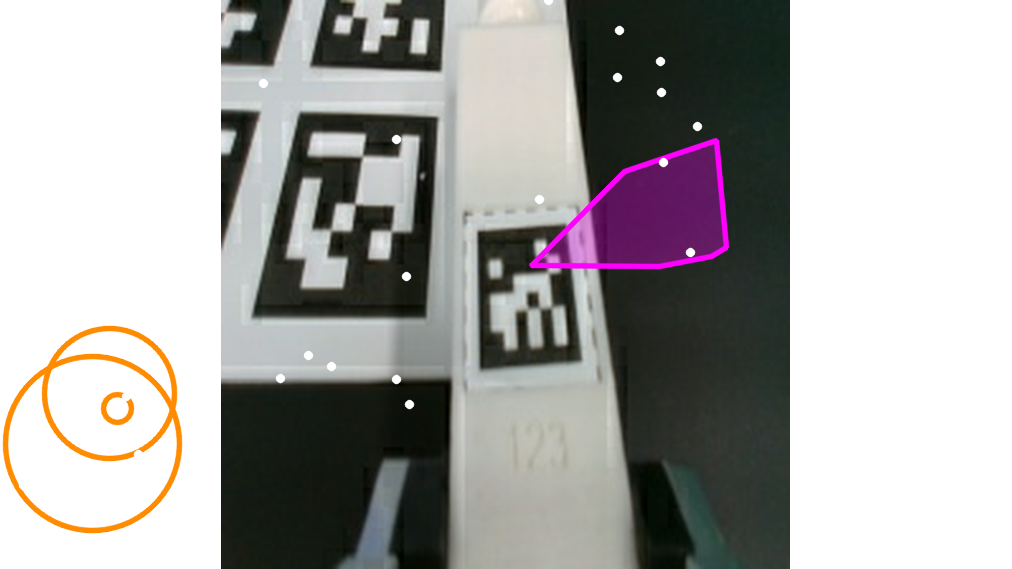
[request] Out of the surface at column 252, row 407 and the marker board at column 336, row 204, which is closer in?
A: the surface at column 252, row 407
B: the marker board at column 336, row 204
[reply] A
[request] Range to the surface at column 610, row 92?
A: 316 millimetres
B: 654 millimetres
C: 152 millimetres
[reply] C
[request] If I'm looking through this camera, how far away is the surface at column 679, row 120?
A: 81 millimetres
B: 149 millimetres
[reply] B
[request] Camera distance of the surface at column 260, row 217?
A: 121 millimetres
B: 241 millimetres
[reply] A
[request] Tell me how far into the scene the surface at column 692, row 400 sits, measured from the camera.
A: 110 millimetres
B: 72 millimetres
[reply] A
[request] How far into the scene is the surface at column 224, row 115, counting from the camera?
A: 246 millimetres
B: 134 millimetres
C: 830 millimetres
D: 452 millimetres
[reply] B
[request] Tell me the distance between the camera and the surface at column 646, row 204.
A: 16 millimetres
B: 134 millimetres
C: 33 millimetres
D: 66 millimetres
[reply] B
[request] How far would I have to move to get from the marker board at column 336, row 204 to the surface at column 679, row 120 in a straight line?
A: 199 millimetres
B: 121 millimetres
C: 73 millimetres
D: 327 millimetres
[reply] B
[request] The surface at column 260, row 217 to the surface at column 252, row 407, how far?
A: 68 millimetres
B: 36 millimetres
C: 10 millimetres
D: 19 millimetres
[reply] B
